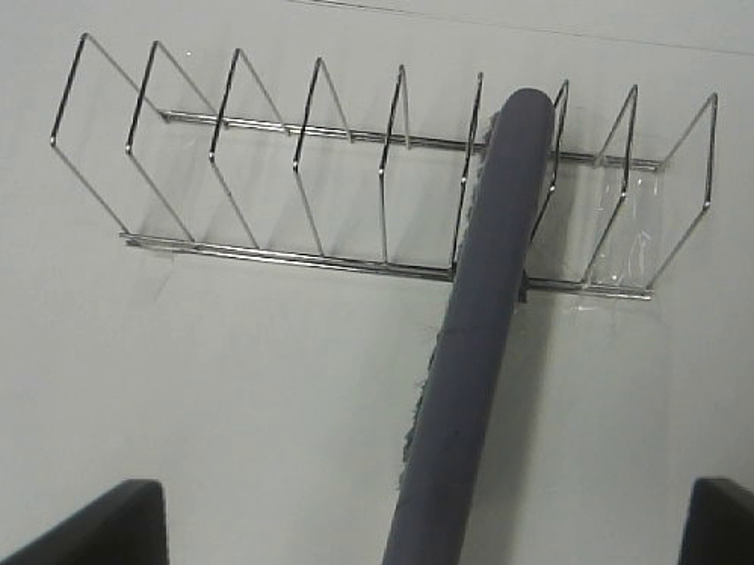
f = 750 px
the brush handle at <463, 410> L/R of the jaws: right
remaining stroke from the fingertips to the brush handle at <463, 410>: 16.1 centimeters
